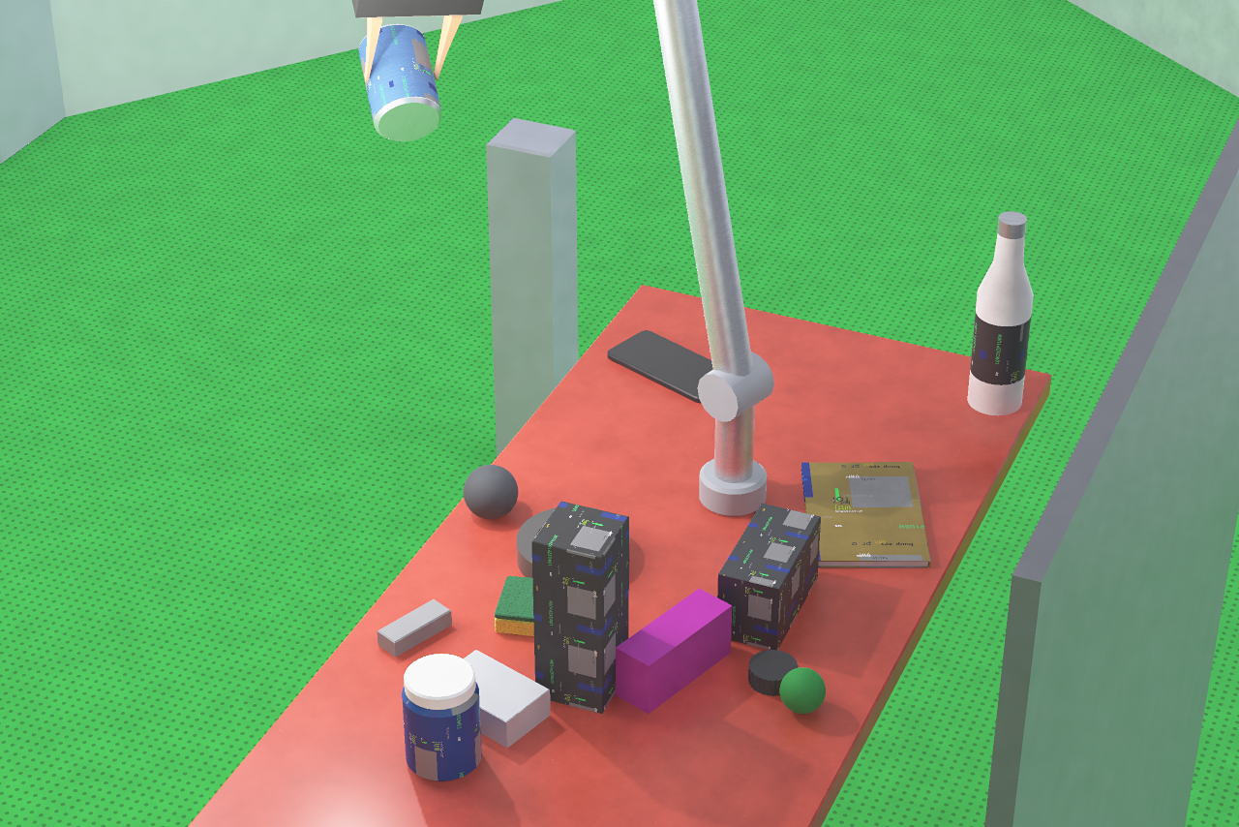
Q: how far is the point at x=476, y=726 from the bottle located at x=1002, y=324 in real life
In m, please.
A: Straight-line distance, the bottle located at x=1002, y=324 to the point at x=476, y=726: 0.79 m.
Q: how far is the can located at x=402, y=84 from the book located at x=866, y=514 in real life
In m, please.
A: Straight-line distance, the book located at x=866, y=514 to the can located at x=402, y=84: 0.67 m.
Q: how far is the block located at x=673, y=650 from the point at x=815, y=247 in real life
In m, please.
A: Straight-line distance, the point at x=815, y=247 to the block located at x=673, y=650: 2.57 m.
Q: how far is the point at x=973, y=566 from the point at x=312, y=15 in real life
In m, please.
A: Straight-line distance, the point at x=312, y=15 to the point at x=973, y=566: 2.25 m.
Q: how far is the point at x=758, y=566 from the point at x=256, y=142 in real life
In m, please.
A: Straight-line distance, the point at x=256, y=142 to the point at x=758, y=566: 3.01 m.
